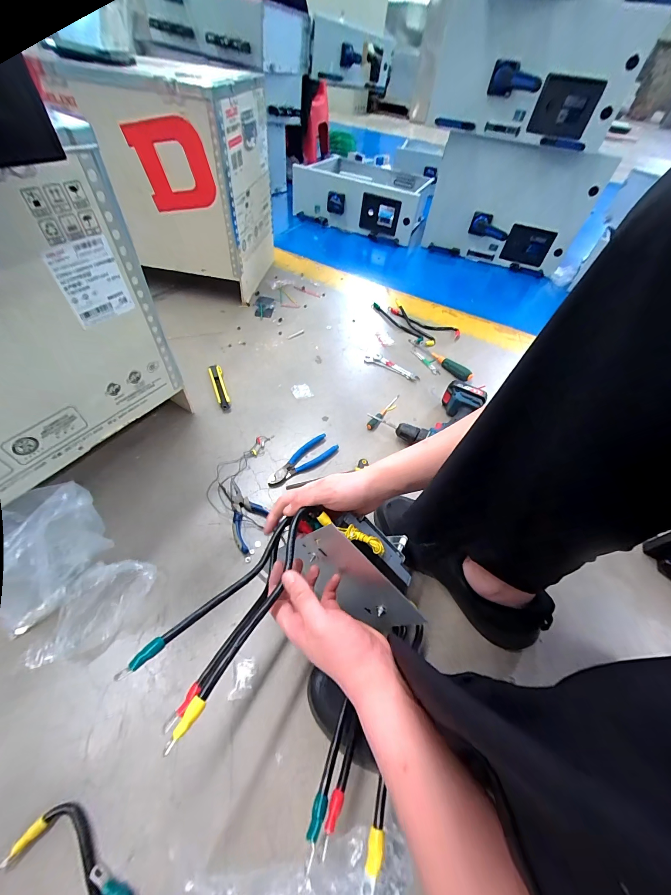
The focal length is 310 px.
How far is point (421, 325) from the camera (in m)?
1.026
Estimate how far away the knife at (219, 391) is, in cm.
76.5
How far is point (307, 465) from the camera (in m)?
0.653
